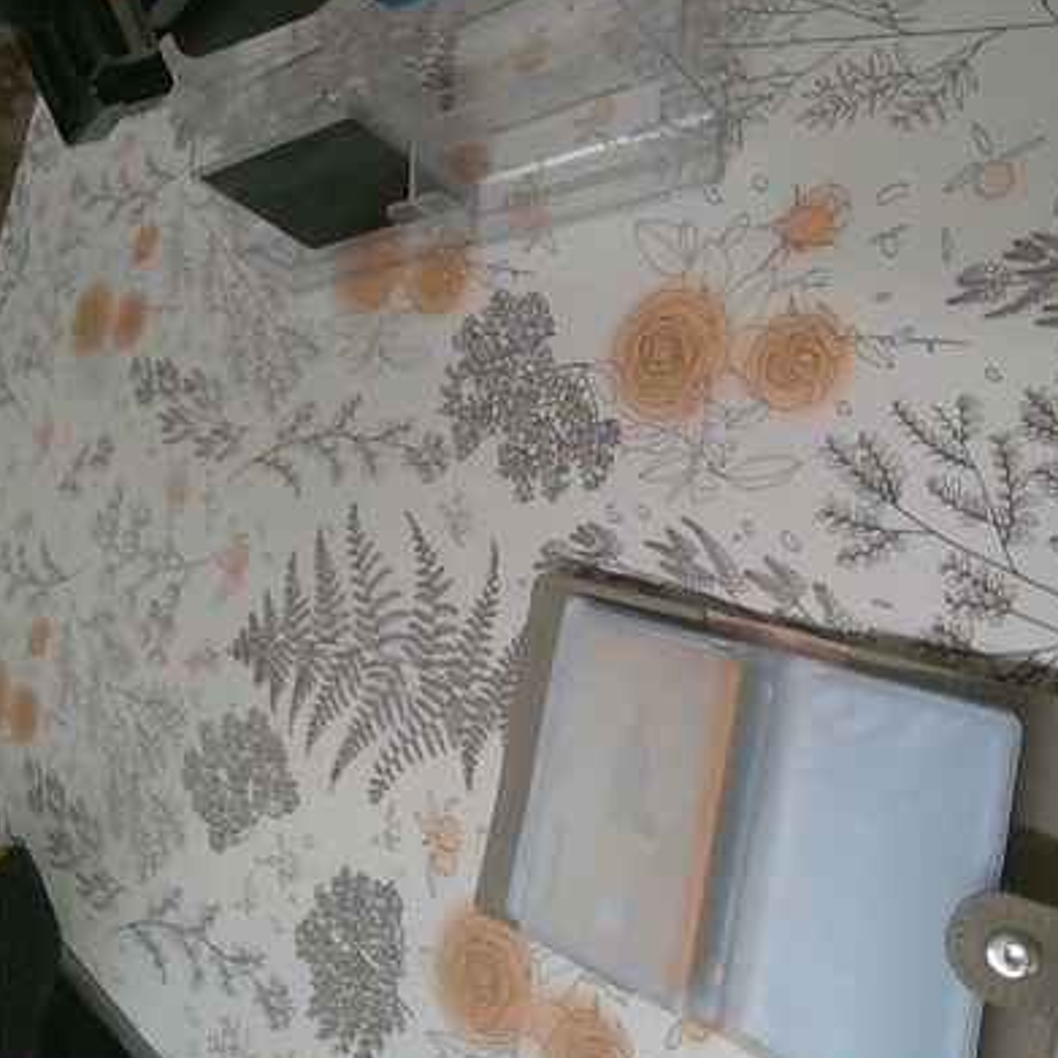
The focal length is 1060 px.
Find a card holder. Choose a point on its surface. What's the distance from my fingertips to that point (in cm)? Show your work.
Where the fingertips would meet: pixel (573, 888), depth ≈ 9.3 cm
Card holder: pixel (796, 894), depth ≈ 24.9 cm
Forward = object depth - fingertip depth = 24.9 - 9.3 = 15.6 cm
Right of the fingertips ≈ 5.5 cm
Down from the fingertips ≈ 6.1 cm
Distance = √(forward² + right² + down²) = √(15.6² + 5.5² + 6.1²) = 17.6 cm
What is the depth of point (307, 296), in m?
0.425
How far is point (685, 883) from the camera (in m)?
0.268
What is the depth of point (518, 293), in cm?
35.1
